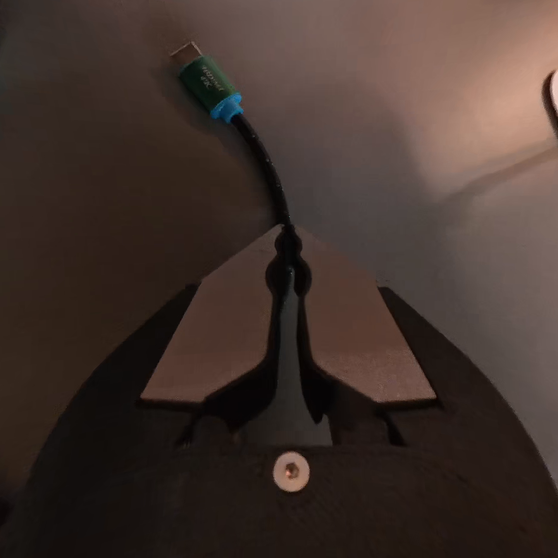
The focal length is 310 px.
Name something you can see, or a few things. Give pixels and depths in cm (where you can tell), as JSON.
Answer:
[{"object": "black cable", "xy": [267, 167]}, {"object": "green plug", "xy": [209, 85], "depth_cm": 14.9}]

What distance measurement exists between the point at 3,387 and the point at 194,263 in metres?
0.09

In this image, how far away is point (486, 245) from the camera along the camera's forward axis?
0.19m

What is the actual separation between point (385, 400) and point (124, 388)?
0.06 m

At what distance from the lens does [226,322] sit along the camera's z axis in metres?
0.08

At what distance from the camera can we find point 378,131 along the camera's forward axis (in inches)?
7.05

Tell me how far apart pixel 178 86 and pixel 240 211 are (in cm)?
7.3

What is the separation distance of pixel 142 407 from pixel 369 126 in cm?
18.2

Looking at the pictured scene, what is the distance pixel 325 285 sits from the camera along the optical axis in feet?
0.32

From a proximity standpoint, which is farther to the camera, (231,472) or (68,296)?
(68,296)

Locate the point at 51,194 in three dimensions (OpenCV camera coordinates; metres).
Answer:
(-0.101, -0.039, 0.140)

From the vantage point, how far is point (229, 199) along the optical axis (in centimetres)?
15.7

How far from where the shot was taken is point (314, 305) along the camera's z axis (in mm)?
90

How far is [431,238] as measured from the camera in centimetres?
17.9

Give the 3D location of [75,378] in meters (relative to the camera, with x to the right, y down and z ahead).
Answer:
(-0.084, 0.040, 0.136)

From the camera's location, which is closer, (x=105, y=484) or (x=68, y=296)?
(x=105, y=484)

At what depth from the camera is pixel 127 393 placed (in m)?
0.07
